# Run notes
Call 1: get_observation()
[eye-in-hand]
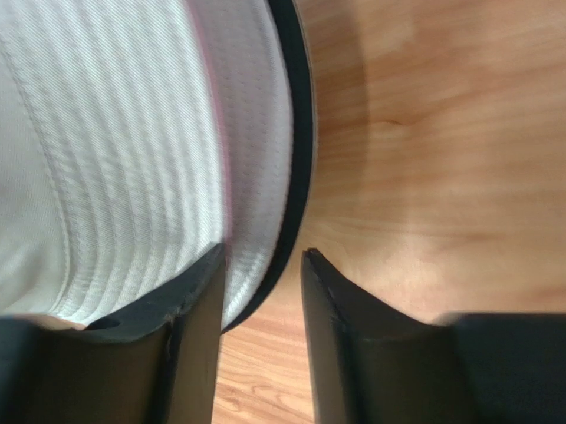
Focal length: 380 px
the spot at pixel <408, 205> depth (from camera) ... 205 millimetres
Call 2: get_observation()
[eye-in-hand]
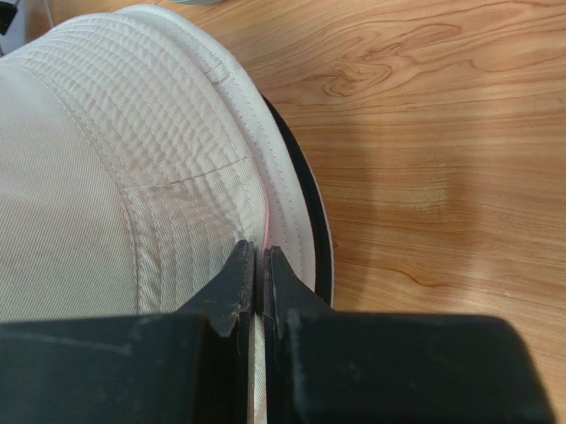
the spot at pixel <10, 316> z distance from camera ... 112 millimetres
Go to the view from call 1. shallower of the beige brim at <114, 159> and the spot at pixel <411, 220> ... the beige brim at <114, 159>
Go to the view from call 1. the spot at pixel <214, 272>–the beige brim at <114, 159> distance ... 56 millimetres
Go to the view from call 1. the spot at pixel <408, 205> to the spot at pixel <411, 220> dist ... 8 millimetres
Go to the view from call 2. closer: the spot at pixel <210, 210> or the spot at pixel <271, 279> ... the spot at pixel <271, 279>
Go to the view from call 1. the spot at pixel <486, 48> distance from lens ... 178 millimetres
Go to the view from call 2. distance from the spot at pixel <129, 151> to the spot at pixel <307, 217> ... 73 millimetres
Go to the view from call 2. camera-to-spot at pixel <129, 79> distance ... 151 millimetres
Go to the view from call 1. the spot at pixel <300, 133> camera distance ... 149 millimetres
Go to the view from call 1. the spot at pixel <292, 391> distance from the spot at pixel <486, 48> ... 233 millimetres
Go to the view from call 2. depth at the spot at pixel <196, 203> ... 142 millimetres
